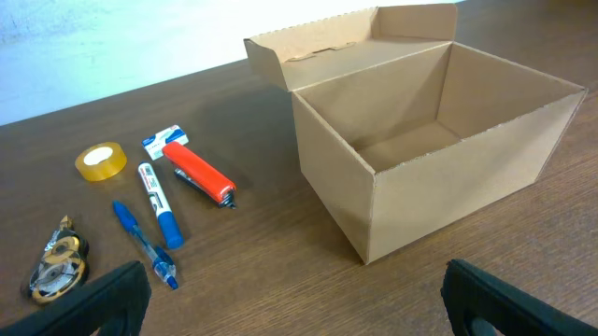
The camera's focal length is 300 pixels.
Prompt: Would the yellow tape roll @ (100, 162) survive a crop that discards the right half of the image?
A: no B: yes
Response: B

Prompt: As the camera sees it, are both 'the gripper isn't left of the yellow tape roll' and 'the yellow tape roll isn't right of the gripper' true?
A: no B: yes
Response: B

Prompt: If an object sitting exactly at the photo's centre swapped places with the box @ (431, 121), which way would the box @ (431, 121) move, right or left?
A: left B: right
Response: A

